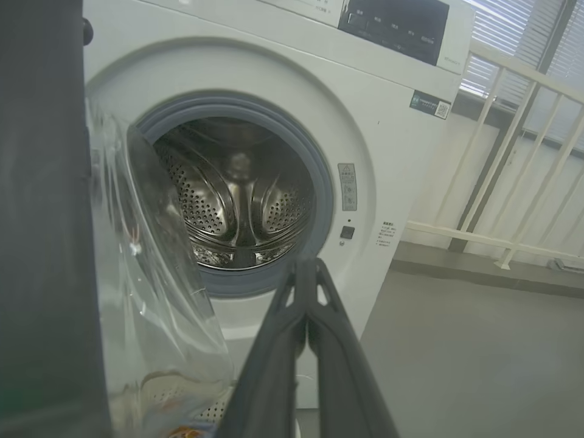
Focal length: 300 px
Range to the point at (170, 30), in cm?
31.3 centimeters
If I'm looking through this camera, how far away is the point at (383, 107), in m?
0.373 meters
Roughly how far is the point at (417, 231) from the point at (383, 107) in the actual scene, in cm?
131.2 centimeters
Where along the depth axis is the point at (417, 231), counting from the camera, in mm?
1549 millimeters
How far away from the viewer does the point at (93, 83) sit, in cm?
32.7 centimeters
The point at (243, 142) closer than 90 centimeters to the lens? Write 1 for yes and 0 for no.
1
